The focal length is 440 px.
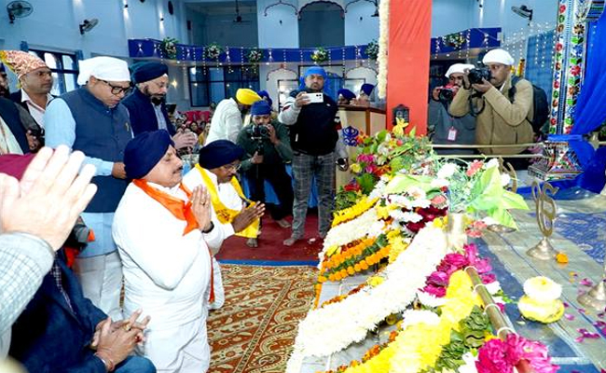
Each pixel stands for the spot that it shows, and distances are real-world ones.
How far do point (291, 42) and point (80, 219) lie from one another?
17.0 m

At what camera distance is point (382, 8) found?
4.66 m

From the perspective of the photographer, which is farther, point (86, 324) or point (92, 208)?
point (92, 208)

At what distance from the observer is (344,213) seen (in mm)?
3113

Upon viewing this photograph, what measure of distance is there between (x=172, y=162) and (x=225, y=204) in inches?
30.5

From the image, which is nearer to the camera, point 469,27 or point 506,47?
point 506,47

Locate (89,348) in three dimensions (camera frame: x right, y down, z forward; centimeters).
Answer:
(-73, 55, 150)

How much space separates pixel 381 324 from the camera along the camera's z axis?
197cm

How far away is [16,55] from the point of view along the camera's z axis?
2998mm

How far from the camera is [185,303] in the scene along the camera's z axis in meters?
1.86

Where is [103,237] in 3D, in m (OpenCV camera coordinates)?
(-1.07, 0.27, 2.34)

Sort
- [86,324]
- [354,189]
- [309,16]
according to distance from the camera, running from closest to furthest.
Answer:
[86,324] → [354,189] → [309,16]

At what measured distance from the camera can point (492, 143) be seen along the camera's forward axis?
143 inches

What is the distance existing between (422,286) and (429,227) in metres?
0.33

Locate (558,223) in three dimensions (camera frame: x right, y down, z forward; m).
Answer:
(1.22, 0.18, 2.09)

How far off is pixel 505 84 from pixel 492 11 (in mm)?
12061

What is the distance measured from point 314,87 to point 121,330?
3.09 m

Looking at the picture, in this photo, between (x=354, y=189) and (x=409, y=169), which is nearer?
(x=409, y=169)

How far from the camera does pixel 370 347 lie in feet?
6.18

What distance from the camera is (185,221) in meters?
1.83

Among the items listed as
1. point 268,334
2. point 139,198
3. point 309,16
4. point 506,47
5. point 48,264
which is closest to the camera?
point 48,264

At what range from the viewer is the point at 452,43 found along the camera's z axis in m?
13.6

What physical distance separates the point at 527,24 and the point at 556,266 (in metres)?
10.1
